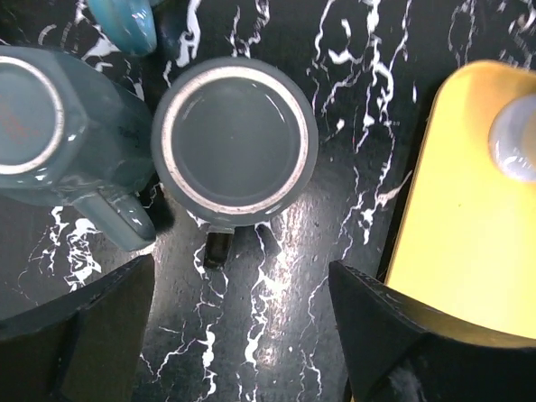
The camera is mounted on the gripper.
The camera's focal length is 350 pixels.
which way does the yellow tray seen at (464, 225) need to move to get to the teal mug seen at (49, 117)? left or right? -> left
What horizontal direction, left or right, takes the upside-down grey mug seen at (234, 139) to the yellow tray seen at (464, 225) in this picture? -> right
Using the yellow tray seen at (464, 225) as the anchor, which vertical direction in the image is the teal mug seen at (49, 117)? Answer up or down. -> up
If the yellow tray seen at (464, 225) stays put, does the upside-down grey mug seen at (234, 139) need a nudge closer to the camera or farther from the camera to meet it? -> farther
